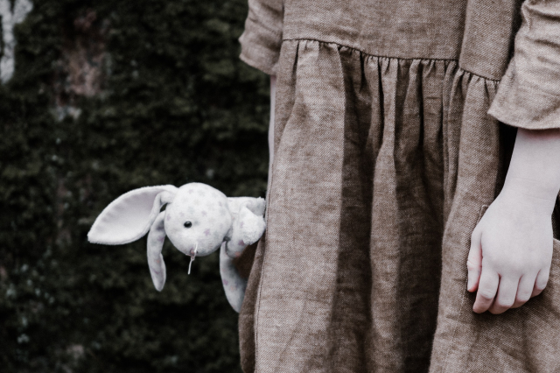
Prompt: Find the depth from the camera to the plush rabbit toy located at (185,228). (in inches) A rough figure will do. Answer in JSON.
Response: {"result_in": 33}

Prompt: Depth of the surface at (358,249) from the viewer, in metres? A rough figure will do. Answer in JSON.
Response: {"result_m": 0.90}

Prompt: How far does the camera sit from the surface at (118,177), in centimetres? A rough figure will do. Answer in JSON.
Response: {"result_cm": 117}

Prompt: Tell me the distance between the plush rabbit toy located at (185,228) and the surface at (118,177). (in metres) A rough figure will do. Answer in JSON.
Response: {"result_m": 0.39}

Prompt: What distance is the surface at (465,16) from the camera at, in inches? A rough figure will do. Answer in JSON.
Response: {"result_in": 32}

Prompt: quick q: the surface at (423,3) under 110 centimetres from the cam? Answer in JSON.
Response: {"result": true}

